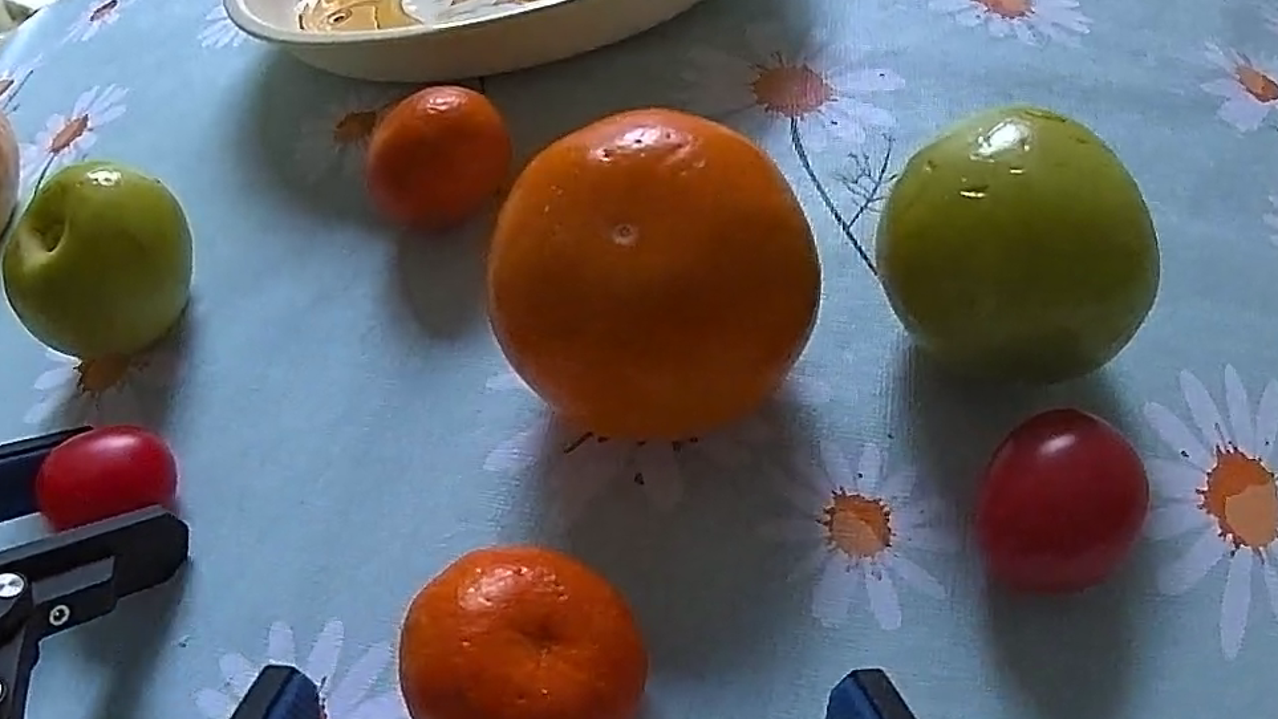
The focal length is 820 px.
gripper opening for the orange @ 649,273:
5.7 centimetres
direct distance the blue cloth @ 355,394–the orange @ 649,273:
8.4 centimetres
